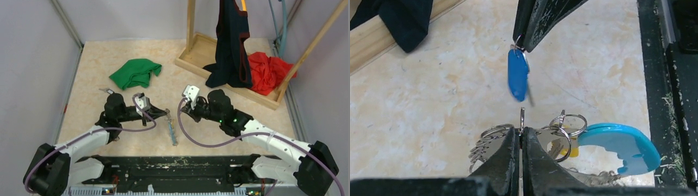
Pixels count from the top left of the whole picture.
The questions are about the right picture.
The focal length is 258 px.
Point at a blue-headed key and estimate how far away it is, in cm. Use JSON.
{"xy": [517, 75], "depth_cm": 18.2}
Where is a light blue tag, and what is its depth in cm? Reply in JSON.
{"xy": [616, 147], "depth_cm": 16.1}
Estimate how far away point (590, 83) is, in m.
0.360
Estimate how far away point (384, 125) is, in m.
0.341
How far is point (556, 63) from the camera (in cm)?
38.5
